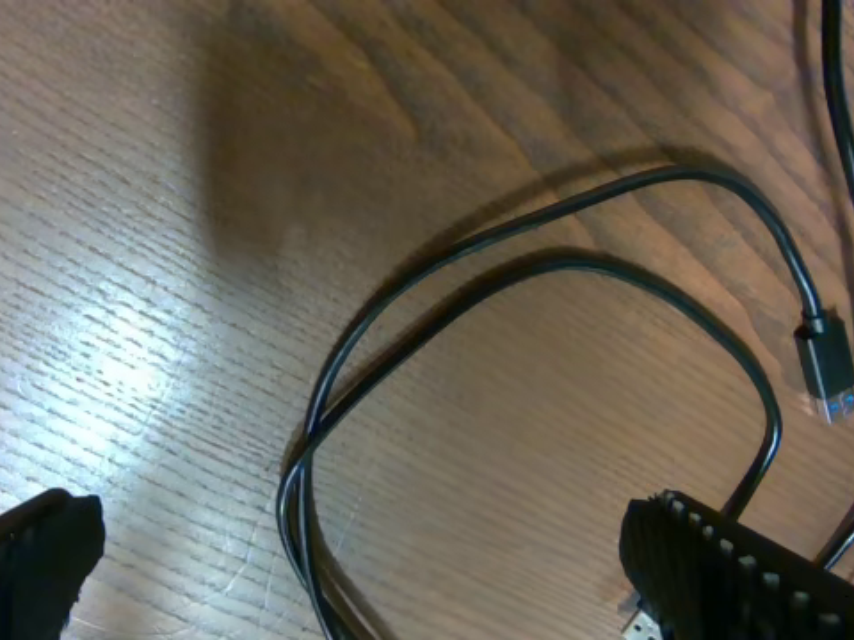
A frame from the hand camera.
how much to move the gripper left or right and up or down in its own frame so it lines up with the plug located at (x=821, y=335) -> It's 16.1 cm right and 2.1 cm down.
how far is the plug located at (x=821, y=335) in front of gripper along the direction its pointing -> 10.8 cm along the approach axis.
